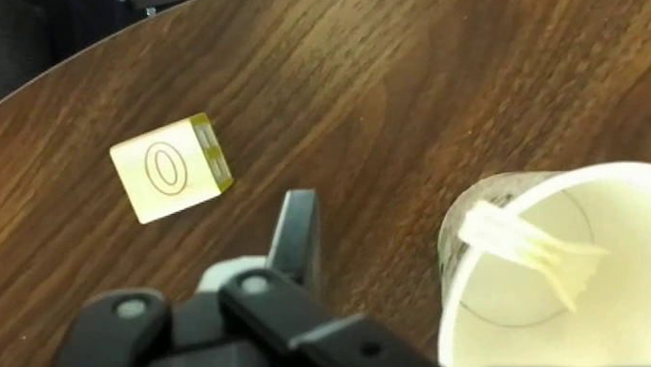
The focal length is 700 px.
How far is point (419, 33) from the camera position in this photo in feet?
0.903

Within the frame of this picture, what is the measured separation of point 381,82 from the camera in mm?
279

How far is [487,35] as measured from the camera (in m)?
0.274

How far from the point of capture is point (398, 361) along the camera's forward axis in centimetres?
9.2

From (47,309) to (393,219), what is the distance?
0.145 metres

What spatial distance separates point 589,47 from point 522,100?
3.4cm

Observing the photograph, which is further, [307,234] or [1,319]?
[1,319]

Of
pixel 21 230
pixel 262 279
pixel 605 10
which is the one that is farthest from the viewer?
pixel 21 230

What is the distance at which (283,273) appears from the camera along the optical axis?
126 millimetres

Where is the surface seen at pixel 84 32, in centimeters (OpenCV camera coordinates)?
(-43.0, -27.3, 127.0)

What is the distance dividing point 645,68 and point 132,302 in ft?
0.771

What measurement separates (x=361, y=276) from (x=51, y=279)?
12.5cm

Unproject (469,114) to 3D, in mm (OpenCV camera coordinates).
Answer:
(58, -28, 279)

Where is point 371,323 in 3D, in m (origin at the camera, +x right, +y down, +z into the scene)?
(0.007, 0.020, 0.100)

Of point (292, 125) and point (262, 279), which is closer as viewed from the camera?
point (262, 279)

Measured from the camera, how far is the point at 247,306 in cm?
11.3

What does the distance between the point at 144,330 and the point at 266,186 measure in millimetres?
182

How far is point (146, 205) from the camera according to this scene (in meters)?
0.257

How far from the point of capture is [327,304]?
29.3 cm

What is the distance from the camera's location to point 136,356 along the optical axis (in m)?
0.101

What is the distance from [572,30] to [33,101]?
0.216m

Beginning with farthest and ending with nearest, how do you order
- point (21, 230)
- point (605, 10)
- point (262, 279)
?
point (21, 230) → point (605, 10) → point (262, 279)

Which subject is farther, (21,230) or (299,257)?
(21,230)
